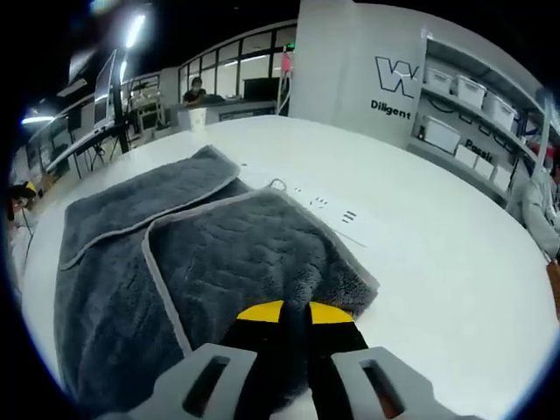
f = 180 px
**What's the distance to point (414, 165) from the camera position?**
about 455 millimeters

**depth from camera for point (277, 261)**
about 134 millimeters

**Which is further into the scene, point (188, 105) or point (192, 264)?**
point (188, 105)

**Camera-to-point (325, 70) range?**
about 1819 millimeters

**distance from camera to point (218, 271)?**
about 122 millimeters

